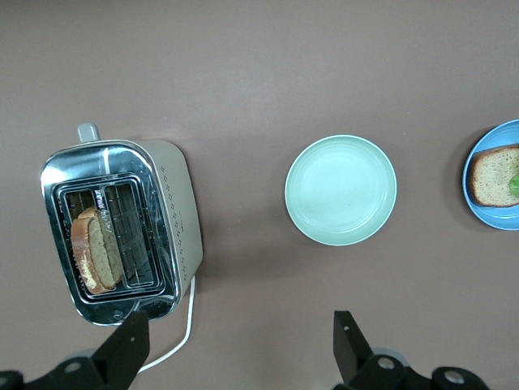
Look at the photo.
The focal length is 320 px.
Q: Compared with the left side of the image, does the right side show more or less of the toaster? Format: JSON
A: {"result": "less"}
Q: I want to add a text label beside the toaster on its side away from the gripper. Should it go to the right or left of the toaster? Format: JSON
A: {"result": "left"}
